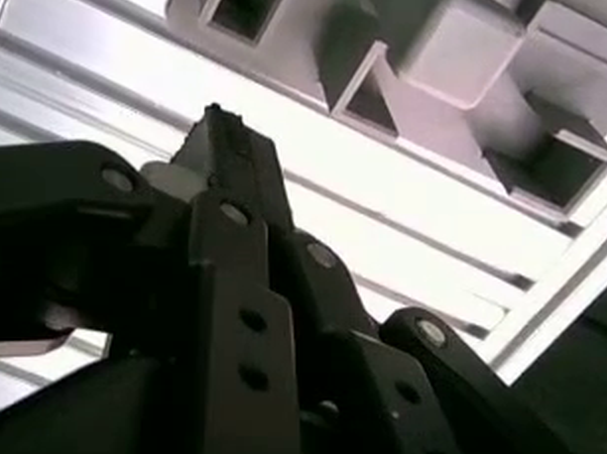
Prompt: How far is point (449, 157) from me, looking through this camera (centimeters)? Roughly is fine. Just the number.
Response: 41

Prompt: Is it point (409, 143) or point (538, 328) that's farther from the camera?
Response: point (538, 328)

Prompt: Distance of point (90, 32) from the lens (centimeters)? Roughly is fine. Just the number.
Response: 36

Prompt: Could you estimate how far point (322, 108) is from the camera (centimeters)? Roughly is fine. Just the number.
Response: 39

Prompt: Compute the depth of point (149, 391) in camera coordinates. [centimeters] Roughly is fine. Just the number.
Response: 8

Prompt: Less than 7.7 centimeters between the lens and point (239, 127)?
Response: No.

